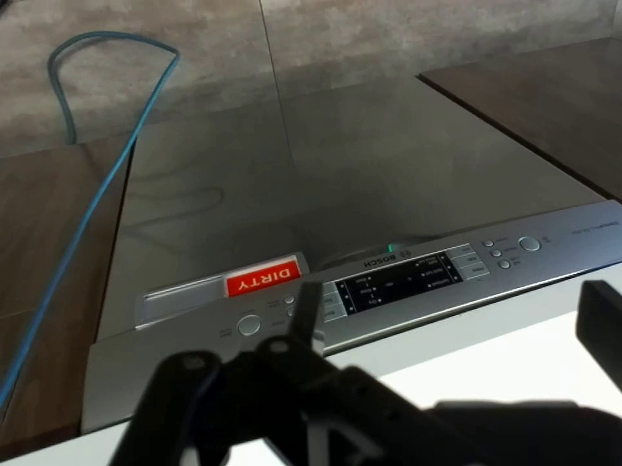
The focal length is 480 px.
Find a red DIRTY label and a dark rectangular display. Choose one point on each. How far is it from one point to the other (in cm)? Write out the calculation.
Red DIRTY label: pixel (282, 272), depth ≈ 50.9 cm
Dark rectangular display: pixel (403, 280), depth ≈ 47.4 cm
Gap in the image plane ≈ 12.7 cm
Depth gap = 50.9 - 47.4 = 3.5 cm
Straight-line distance = √(gap in the image plane² + depth gap²) = √(12.7² + 3.5²) = 13.2 cm
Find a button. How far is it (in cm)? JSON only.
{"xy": [250, 322], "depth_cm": 44.6}
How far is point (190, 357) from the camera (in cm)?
10.6
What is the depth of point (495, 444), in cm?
8.5
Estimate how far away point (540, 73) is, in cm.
95.4
